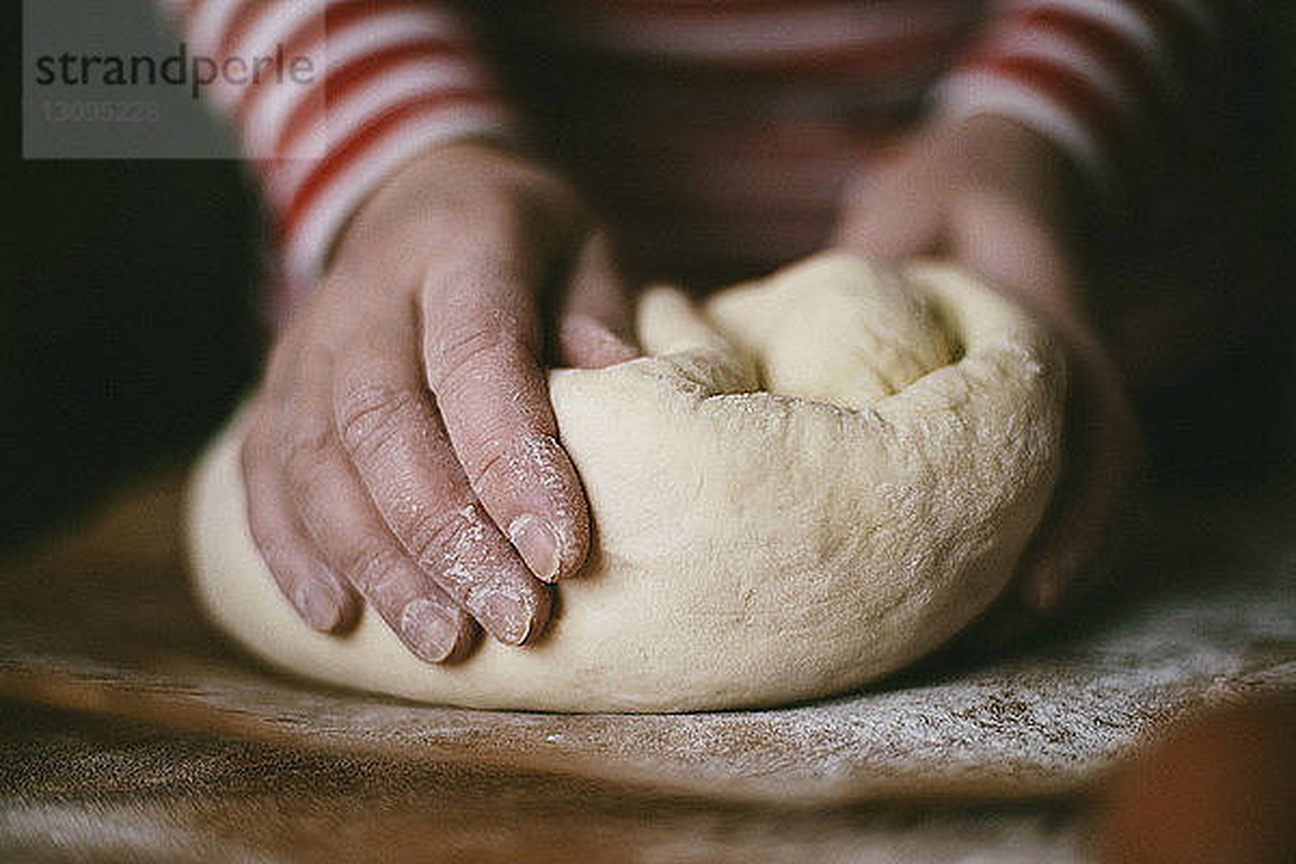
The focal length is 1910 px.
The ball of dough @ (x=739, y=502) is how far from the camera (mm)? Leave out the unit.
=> 484
